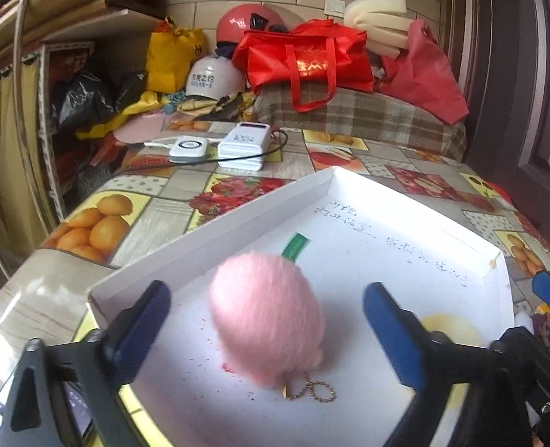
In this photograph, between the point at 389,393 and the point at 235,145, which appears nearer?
the point at 389,393

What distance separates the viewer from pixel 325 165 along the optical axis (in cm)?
42.1

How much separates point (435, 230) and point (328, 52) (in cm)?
55.6

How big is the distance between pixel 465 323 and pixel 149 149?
51.2 centimetres

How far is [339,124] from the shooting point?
68.5 cm

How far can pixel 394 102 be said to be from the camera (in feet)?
2.072

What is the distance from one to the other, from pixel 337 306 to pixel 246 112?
681 millimetres

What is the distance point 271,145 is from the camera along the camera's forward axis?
473 mm

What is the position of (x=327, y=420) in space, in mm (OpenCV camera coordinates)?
(31, 111, 107)

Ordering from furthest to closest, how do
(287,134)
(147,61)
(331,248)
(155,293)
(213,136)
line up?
(147,61)
(287,134)
(213,136)
(331,248)
(155,293)

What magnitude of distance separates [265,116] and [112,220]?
57.7 cm

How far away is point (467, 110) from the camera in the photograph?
559mm

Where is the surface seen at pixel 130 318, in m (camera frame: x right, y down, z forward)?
(-0.052, 0.035, 0.076)

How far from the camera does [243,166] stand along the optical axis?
36.6 cm

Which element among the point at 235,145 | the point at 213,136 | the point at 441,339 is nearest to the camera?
the point at 441,339

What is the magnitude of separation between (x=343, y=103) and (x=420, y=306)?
63.4 centimetres

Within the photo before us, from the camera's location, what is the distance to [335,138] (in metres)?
0.562

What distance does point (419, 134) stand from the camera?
655 millimetres

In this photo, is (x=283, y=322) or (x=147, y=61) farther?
(x=147, y=61)

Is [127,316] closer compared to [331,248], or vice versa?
[127,316]

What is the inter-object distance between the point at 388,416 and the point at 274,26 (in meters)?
0.910

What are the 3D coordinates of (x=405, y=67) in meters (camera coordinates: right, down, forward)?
(0.407, -0.474, 0.579)

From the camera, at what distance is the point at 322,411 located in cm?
11.1
